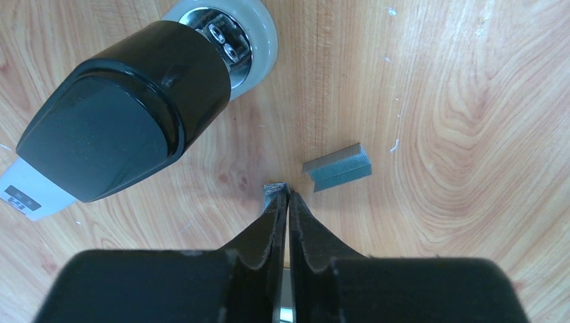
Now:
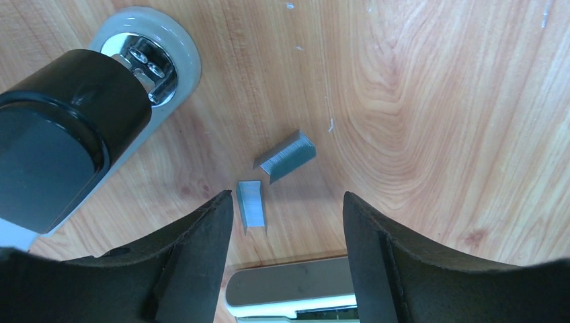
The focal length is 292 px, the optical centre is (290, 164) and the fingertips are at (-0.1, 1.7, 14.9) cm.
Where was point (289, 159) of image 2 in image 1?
[340, 172]
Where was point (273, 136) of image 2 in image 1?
[331, 144]
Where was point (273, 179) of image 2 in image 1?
[319, 188]
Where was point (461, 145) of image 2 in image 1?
[528, 193]
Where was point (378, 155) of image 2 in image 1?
[435, 185]
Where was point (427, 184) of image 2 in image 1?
[477, 225]
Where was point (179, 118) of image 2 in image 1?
[237, 105]
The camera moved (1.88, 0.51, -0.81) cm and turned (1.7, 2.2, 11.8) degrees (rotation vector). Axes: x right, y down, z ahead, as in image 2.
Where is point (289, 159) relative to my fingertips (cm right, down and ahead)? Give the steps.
In image 1: (340, 172)
Lens distortion: small
Without the rotation = (340, 172) rotated by (-1.7, -2.2, -11.8) degrees = (330, 171)
Disparity in x = 330 − 289 = 41 px
Pixels from centre = 330 − 290 = 40 px
Depth = (focal length × move right − pixels from centre × move ahead) / disparity = (292 × 1.88 − 40 × (-0.81)) / 41 = (548.96 − (-32.4)) / 41 = 581.36 / 41 = 14.2 cm
Right of the camera = (x − centre x) × depth / focal length = (289 − 290) × 14.2 / 292 = 0.0 cm
Down from the camera = (y − centre y) × depth / focal length = (159 − 164) × 14.2 / 292 = -0.2 cm
From the fingertips = (right, down, depth) − fingertips = (0.0, -0.2, 14.2) − (-0.1, 1.7, 14.9) = (0.1, -1.9, -0.7) cm
Between the fingers? no
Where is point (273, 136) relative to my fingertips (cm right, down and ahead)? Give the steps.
In image 1: (331, 144)
Lens distortion: small
Without the rotation = (331, 144) rotated by (-1.7, -2.2, -11.8) degrees = (316, 146)
Disparity in x = 316 − 273 = 43 px
Pixels from centre = 316 − 290 = 26 px
Depth = (focal length × move right − pixels from centre × move ahead) / disparity = (292 × 1.88 − 26 × (-0.81)) / 43 = (548.96 − (-21.06)) / 43 = 570.02 / 43 = 13.3 cm
Right of the camera = (x − centre x) × depth / focal length = (273 − 290) × 13.3 / 292 = -0.8 cm
Down from the camera = (y − centre y) × depth / focal length = (136 − 164) × 13.3 / 292 = -1.3 cm
From the fingertips = (right, down, depth) − fingertips = (-0.8, -1.3, 13.3) − (-0.1, 1.7, 14.9) = (-0.7, -3.0, -1.6) cm
Between the fingers? no
